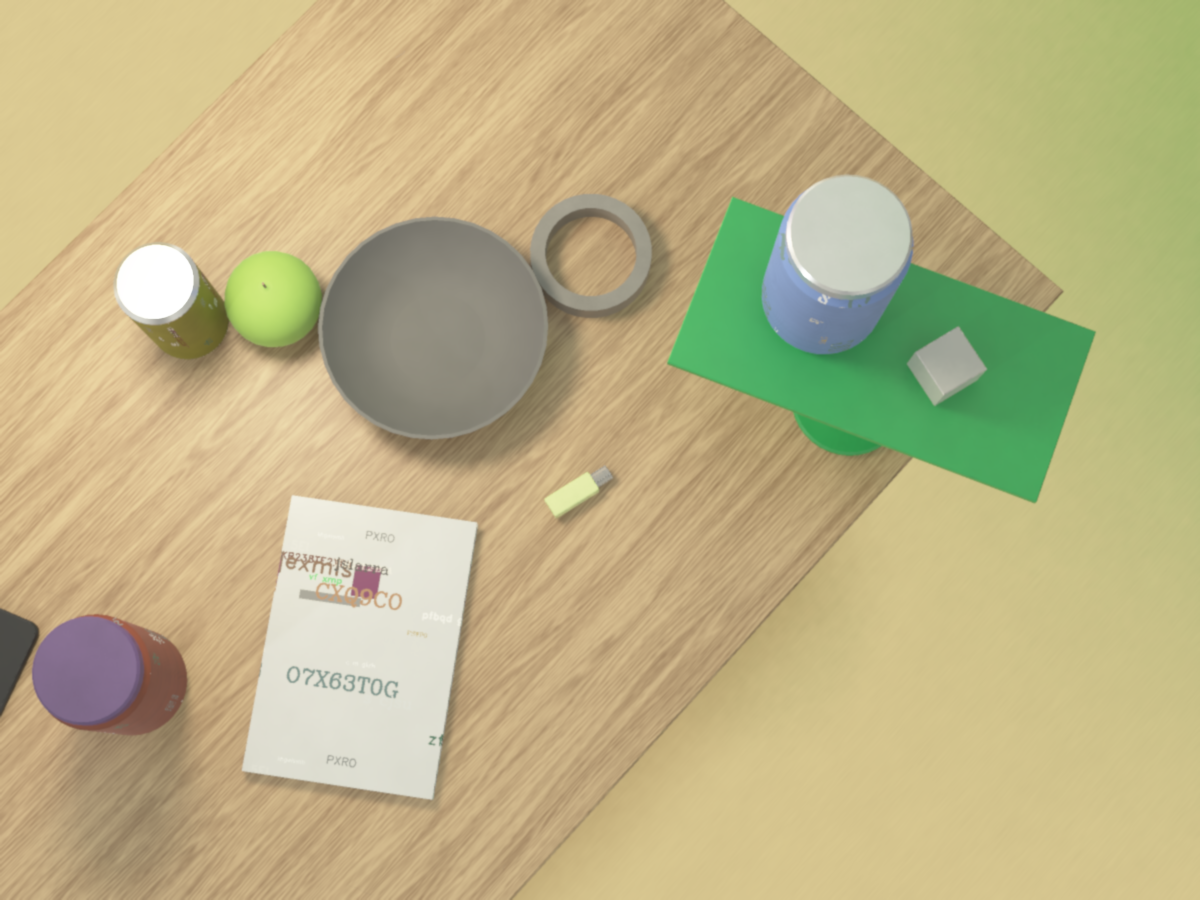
(1) In terms of distance from the camera, by what margin does the book near (361, 647) exceed the jar near (836, 263)? Round it.
Solution: 0.3 meters
(2) Which of the plug near (577, 491) and point (1033, 174) is the camera farther from?
Solution: point (1033, 174)
(3) Looking at this photo, what's the depth of point (386, 315)? Round it.
Solution: 1.5 meters
(4) Tell me the distance between the camera and the bowl near (433, 327). Round it.
Solution: 1.5 meters
(5) Checking: how far is the plug near (577, 491) from the jar near (836, 263)? Round it.
Solution: 0.4 meters
(6) From the camera, how far is point (475, 403)? Round it.
Solution: 1.5 meters
